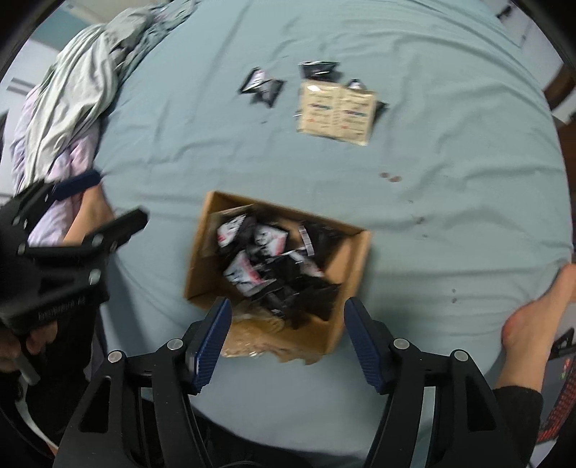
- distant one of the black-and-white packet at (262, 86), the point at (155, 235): point at (155, 235)
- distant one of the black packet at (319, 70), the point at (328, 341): black packet at (319, 70)
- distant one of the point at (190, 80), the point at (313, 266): point at (190, 80)
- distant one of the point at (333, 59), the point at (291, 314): point at (333, 59)
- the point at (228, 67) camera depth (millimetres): 322
